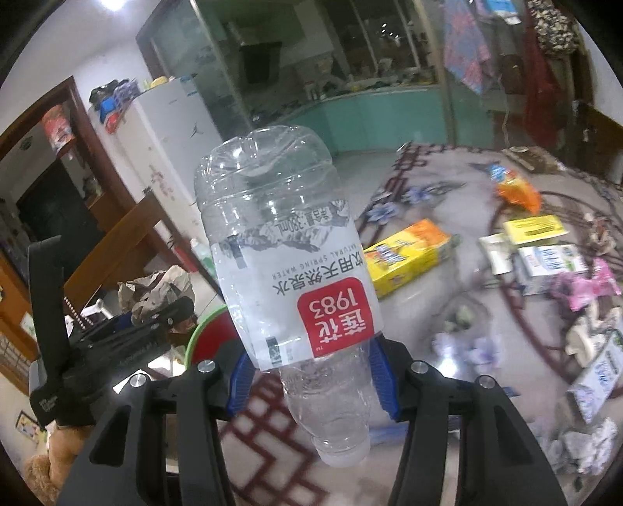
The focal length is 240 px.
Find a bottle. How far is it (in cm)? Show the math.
Position in the image: (284, 249)
Edge pixels: (233, 320), (369, 276)
Apparent size = sqrt((369 - 233)^2 + (320 - 276)^2) = 143 px
True size: about 5.4 cm
Distance = focal length * true size / apparent size = 240 * 5.4 / 143 = 9.1 cm
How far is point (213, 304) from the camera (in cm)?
156.4
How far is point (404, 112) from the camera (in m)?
1.974
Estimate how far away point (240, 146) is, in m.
0.090
